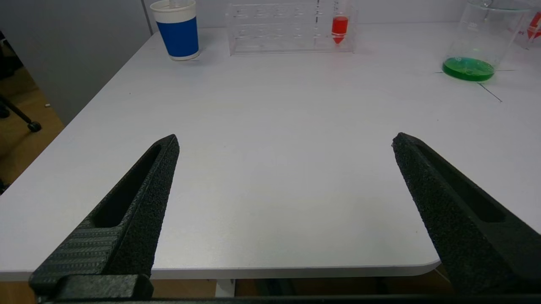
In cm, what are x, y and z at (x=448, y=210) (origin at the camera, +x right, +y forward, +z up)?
(5.6, 8.3, -1.9)

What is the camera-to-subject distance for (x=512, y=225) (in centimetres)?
7.1

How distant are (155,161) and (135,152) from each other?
25.6cm

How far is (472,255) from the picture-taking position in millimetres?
73

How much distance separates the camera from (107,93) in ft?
1.45

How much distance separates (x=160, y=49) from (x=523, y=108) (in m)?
0.64

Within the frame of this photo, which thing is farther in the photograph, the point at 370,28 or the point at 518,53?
the point at 370,28

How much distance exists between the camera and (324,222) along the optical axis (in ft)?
0.81

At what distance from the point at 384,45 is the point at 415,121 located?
273 mm

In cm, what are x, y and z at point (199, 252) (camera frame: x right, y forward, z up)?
(-5.8, 23.0, -8.7)

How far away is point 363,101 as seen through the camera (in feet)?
1.30

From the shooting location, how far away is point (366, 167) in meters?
0.30

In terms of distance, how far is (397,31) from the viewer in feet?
2.02

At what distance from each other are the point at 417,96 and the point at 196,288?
0.39m

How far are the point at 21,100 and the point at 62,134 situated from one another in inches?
98.25

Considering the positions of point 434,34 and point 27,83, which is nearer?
point 434,34

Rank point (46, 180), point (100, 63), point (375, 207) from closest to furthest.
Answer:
1. point (375, 207)
2. point (46, 180)
3. point (100, 63)

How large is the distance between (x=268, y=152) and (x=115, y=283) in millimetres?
264

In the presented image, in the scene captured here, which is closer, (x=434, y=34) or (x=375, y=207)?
(x=375, y=207)

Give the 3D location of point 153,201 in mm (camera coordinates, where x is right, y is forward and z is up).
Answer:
(-39, 93, -18)

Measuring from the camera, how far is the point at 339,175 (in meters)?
0.29

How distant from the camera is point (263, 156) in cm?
31.6

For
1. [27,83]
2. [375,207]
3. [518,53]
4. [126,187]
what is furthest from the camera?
[27,83]
